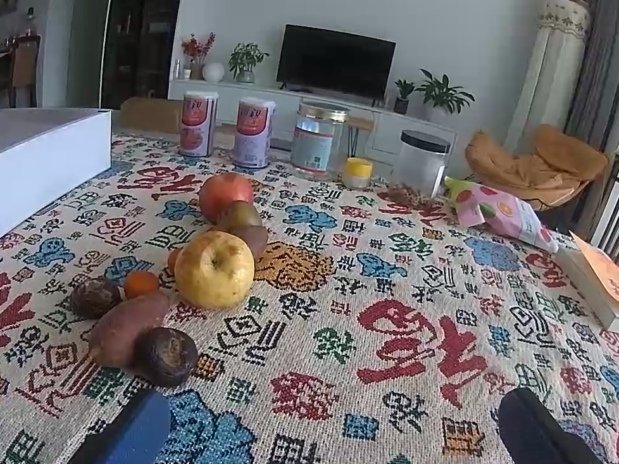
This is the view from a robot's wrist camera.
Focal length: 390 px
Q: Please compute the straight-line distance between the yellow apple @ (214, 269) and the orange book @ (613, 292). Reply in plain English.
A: I'd say 49.3 cm.
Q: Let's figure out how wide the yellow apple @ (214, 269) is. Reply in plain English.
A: Looks like 6.4 cm.
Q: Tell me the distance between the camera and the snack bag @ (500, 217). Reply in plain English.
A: Its depth is about 57.8 cm.
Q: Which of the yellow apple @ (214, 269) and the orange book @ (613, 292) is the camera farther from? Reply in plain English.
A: Probably the orange book.
